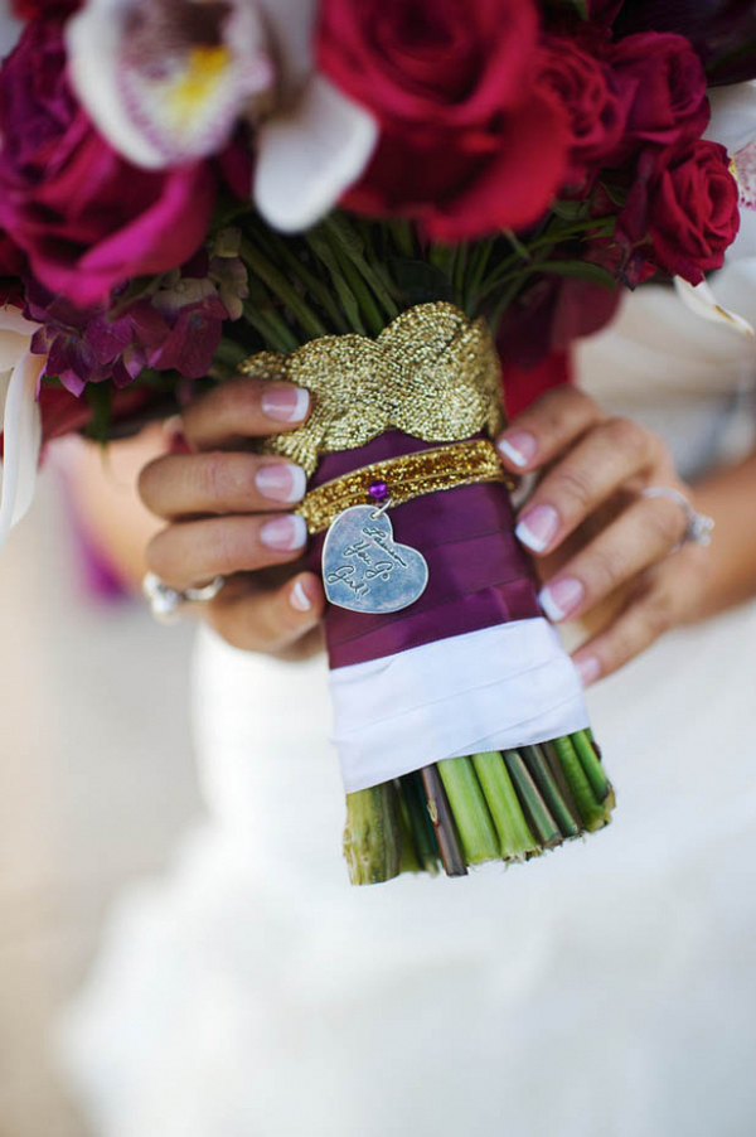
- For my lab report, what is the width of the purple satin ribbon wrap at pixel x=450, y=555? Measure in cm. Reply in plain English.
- 4.7 cm or so.
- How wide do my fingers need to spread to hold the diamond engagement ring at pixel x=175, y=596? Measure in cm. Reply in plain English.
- I'd say 2.2 cm.
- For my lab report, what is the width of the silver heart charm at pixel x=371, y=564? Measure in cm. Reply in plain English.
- My estimate is 2.6 cm.
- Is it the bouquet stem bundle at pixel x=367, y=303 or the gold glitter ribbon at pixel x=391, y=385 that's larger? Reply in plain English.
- The bouquet stem bundle wins.
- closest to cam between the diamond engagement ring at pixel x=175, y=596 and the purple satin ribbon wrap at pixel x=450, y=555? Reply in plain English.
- Going with the purple satin ribbon wrap.
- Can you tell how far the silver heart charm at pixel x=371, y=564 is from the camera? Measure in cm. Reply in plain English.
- The depth is 30.6 cm.
